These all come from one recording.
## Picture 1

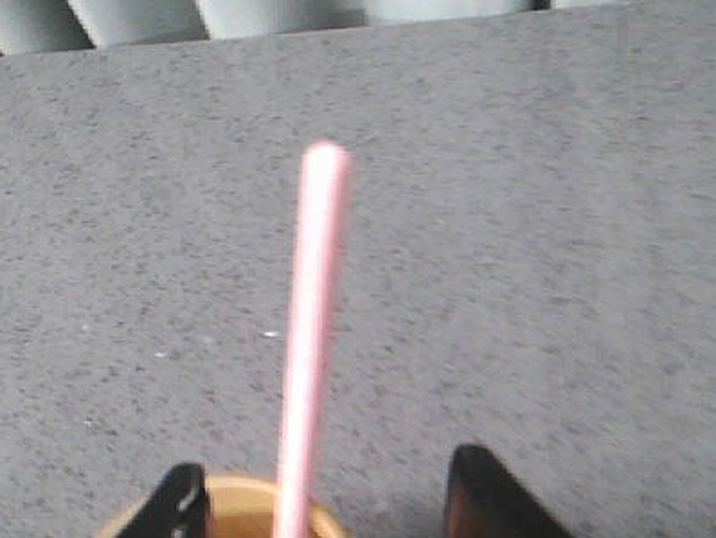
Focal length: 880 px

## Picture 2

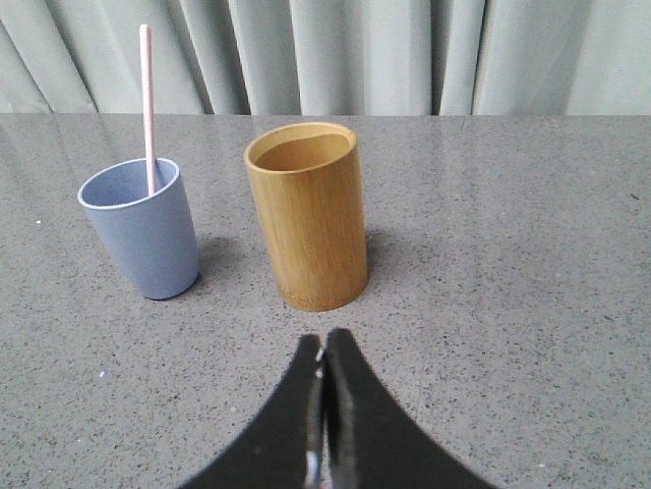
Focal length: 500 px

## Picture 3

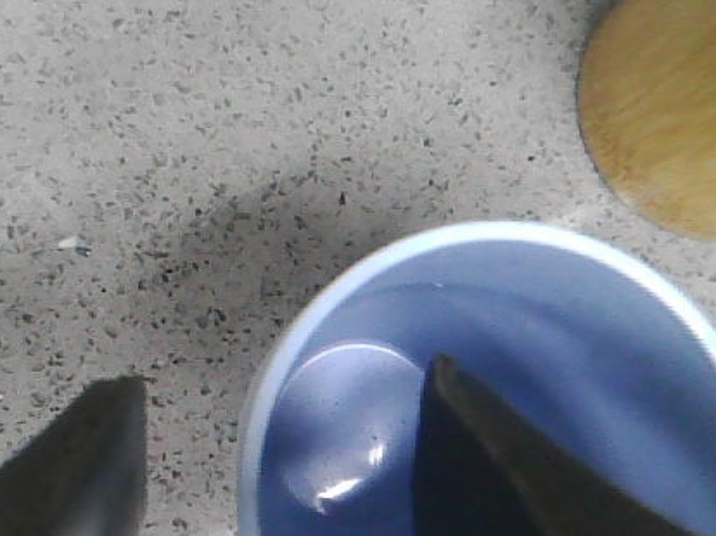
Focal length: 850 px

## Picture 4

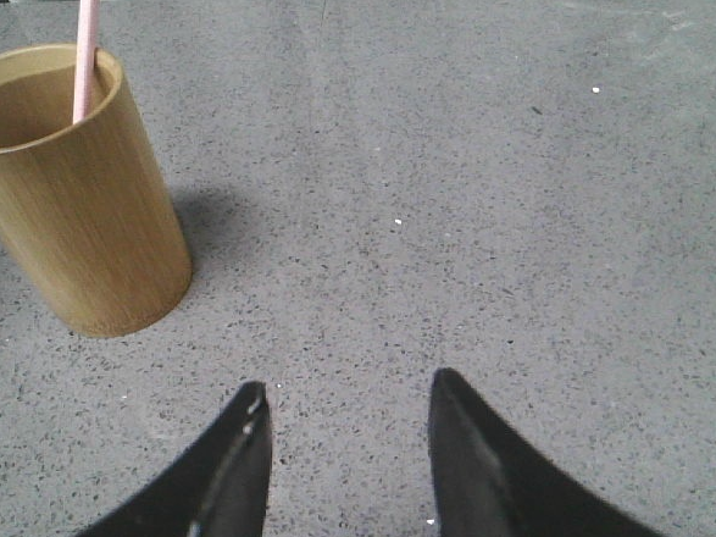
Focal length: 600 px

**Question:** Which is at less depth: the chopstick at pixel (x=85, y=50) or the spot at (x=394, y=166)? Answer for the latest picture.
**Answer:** The chopstick at pixel (x=85, y=50) is closest.

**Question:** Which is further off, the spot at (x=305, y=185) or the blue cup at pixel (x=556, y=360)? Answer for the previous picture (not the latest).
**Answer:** It's the spot at (x=305, y=185).

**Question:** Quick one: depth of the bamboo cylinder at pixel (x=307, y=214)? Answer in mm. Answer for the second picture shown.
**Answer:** Roughly 343 millimeters from the viewpoint.

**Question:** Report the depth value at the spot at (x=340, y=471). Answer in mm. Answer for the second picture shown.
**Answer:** 72 millimeters from the camera.

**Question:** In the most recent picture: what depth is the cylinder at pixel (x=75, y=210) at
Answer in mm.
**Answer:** The camera is 252 millimeters from the cylinder at pixel (x=75, y=210).

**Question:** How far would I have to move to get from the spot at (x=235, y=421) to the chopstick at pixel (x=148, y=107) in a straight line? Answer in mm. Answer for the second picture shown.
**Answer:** Estimated: 251 millimeters.

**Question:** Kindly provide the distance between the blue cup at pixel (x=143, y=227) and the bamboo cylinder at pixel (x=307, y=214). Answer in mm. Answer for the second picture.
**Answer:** It's about 130 millimeters.

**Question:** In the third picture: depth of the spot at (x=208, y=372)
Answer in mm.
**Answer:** 218 millimeters, roughly.

